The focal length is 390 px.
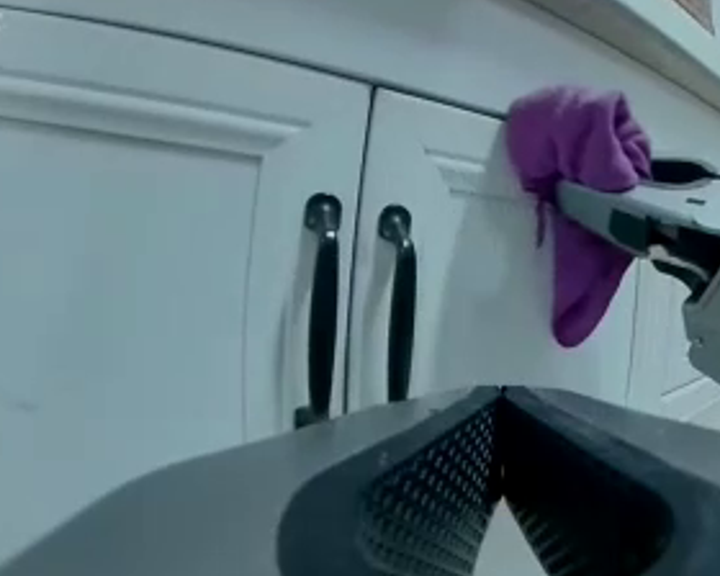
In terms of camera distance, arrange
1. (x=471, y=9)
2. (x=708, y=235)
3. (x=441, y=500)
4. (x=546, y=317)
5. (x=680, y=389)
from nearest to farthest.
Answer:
(x=441, y=500), (x=708, y=235), (x=471, y=9), (x=546, y=317), (x=680, y=389)

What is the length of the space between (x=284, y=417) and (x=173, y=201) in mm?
118

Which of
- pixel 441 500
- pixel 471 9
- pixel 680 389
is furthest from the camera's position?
pixel 680 389

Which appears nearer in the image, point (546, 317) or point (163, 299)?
point (163, 299)

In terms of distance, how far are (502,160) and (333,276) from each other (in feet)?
0.420

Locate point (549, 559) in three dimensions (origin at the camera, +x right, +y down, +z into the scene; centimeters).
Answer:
(4.4, 7.5, 8.9)

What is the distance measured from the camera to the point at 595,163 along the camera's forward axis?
172 millimetres

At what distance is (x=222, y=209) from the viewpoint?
0.626 feet

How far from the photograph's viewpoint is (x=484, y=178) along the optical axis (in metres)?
0.220

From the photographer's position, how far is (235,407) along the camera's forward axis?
20.7cm

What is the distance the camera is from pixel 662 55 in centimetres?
21.9

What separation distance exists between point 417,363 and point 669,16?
0.332 m

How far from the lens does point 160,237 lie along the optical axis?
0.186 m

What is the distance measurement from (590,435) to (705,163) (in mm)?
192

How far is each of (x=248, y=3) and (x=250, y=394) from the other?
19.4 centimetres

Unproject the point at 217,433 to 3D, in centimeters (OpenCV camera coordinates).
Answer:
(-7.4, 7.4, 20.6)

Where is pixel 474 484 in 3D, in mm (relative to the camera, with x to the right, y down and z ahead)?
(27, 54, 99)

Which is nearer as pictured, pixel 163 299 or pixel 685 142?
pixel 163 299

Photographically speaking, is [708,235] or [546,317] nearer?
[708,235]

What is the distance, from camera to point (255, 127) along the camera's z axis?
0.186 m

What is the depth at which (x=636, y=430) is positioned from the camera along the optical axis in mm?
73

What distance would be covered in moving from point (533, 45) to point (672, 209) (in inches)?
6.23

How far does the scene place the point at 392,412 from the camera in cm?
10.2
